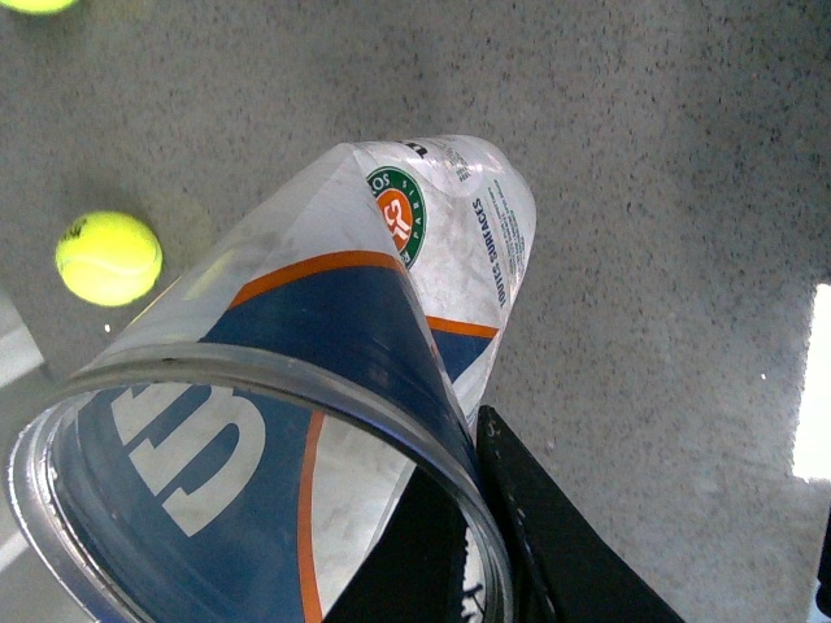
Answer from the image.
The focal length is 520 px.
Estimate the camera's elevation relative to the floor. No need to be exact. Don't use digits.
thirty-three centimetres
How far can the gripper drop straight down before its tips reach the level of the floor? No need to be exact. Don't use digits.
twenty-five centimetres
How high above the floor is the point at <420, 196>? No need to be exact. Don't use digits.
eighteen centimetres
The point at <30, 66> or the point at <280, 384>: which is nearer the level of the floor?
the point at <30, 66>
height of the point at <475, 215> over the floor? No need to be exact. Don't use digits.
sixteen centimetres
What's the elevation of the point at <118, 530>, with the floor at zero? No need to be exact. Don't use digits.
twenty-eight centimetres
